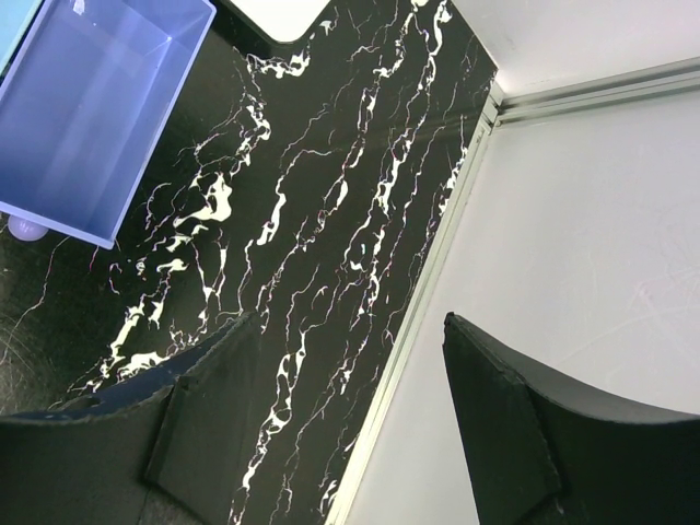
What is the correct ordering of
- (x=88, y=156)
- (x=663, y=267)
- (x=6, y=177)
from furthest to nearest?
(x=663, y=267) → (x=88, y=156) → (x=6, y=177)

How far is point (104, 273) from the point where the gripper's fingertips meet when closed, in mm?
243

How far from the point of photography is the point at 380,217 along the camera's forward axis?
47.1cm

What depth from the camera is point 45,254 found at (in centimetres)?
28.7

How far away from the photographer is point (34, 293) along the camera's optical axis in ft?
0.937

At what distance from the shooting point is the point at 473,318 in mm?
546

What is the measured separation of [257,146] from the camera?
1.228 ft

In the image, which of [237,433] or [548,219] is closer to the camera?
[237,433]

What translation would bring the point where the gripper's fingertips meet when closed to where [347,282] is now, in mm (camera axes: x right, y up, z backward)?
(-6, 3, -303)

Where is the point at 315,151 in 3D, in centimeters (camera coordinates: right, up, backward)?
(-3.7, 11.1, -41.1)

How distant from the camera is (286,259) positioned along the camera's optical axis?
15.87 inches

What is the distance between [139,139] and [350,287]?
246mm

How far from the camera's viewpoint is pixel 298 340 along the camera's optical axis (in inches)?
16.58

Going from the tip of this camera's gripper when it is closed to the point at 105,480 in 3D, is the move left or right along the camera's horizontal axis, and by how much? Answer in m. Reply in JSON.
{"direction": "left", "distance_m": 0.033}

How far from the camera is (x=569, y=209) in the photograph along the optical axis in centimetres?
51.2

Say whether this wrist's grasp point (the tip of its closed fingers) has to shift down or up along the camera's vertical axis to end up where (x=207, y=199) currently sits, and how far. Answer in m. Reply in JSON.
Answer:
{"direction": "up", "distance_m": 0.075}

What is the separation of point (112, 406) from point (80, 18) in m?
0.316

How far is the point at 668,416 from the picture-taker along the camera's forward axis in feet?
0.202

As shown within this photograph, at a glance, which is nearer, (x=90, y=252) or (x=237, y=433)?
(x=237, y=433)

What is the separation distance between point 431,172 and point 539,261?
6.66 inches

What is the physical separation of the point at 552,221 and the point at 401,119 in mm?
223

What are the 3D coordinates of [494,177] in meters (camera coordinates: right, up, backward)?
(0.201, 0.128, -0.612)

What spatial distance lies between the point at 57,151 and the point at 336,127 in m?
0.237

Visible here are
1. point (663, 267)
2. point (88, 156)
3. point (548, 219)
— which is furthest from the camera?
point (548, 219)

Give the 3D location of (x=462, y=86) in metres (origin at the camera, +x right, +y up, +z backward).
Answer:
(0.135, 0.226, -0.535)

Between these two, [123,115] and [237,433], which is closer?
[237,433]

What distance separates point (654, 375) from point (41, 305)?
0.503 m
